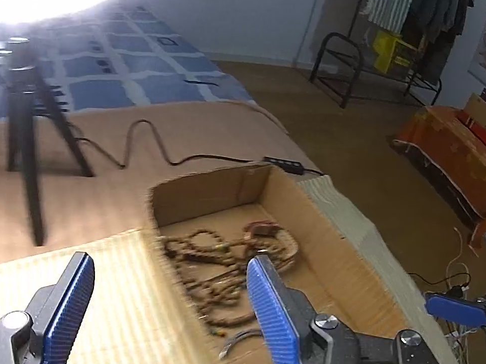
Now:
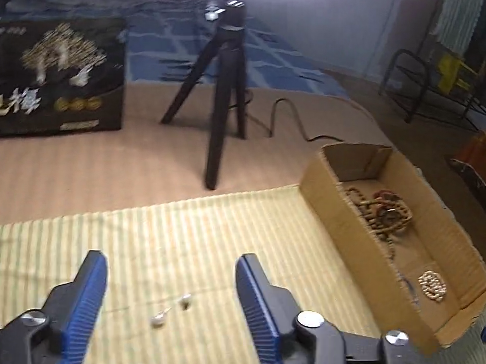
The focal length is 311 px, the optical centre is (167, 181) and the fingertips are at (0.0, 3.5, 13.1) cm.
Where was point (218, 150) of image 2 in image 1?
[37, 203]
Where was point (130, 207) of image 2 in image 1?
out of view
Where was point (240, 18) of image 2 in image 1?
[31, 55]
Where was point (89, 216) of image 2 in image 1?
out of view
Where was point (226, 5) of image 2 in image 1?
[10, 45]
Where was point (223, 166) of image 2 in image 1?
[52, 217]
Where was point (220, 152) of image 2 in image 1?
[39, 205]
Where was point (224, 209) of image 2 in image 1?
[43, 270]
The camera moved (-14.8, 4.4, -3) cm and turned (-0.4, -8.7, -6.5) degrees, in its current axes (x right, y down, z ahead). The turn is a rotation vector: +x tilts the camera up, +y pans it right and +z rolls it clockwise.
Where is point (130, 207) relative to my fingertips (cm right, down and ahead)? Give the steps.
Same point in image 1: out of view, so can't triangulate
Depth by eye: about 31.3 cm
Right of the camera = (x - centre x) * depth / focal length = (130 - 167) * 31.3 / 311 = -3.7 cm
Down from the camera = (y - centre y) * depth / focal length = (207 - 181) * 31.3 / 311 = 2.6 cm
From the fingertips = (right, down, depth) - fingertips = (-3.7, 2.6, 31.3) - (0.0, 3.5, 13.1) = (-3.7, -0.9, 18.2) cm
Would closing now pinch that exact spot? no
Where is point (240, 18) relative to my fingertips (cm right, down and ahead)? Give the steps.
Same point in image 1: (31, 55)
Lens distortion: too large to triangulate
Depth by eye: about 28.4 cm
Right of the camera: about 7.6 cm
Down from the camera: about -16.9 cm
From the fingertips = (right, down, depth) - fingertips = (7.6, -16.9, 28.4) - (0.0, 3.5, 13.1) = (7.6, -20.4, 15.3) cm
Would closing now pinch that exact spot? no
